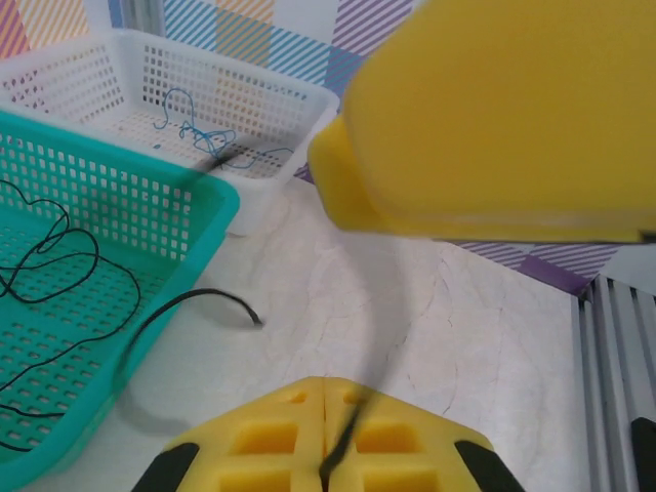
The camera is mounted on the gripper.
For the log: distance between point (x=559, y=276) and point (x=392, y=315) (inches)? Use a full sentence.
A string stretched from point (x=559, y=276) to point (x=392, y=315) would measure 11.7 inches.
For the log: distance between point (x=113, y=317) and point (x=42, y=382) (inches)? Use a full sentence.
A string stretched from point (x=113, y=317) to point (x=42, y=382) would measure 2.8 inches.
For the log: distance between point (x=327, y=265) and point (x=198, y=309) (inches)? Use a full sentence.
A string stretched from point (x=327, y=265) to point (x=198, y=309) would measure 5.8 inches.
